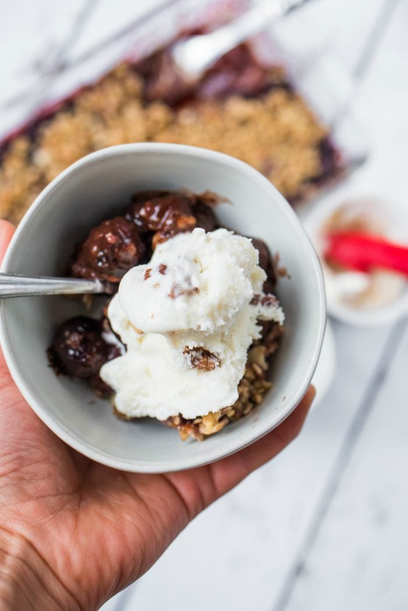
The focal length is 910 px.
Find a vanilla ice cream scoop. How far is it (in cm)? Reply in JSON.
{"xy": [187, 326], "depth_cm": 30.7}
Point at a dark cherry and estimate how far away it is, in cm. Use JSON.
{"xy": [109, 251], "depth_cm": 34.0}
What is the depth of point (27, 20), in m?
0.488
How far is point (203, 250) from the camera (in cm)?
31.4
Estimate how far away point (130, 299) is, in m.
0.316
